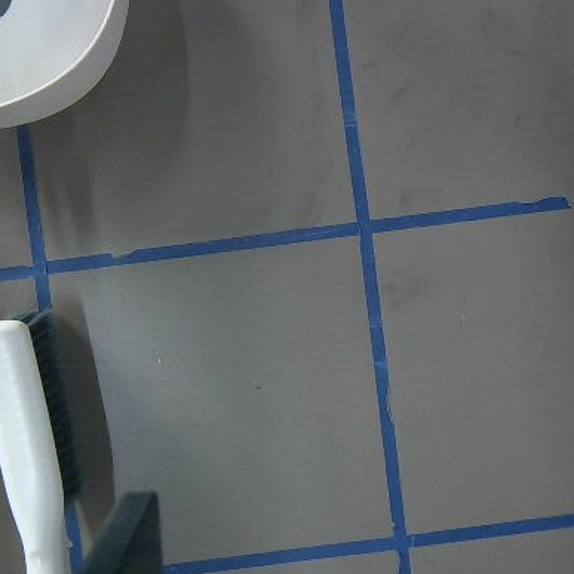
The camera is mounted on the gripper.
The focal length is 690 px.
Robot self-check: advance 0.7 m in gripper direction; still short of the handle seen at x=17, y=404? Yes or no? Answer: no
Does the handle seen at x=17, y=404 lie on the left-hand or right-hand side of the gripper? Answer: left
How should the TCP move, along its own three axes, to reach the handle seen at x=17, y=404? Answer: left by 0.213 m, down by 0.070 m, forward by 0.297 m
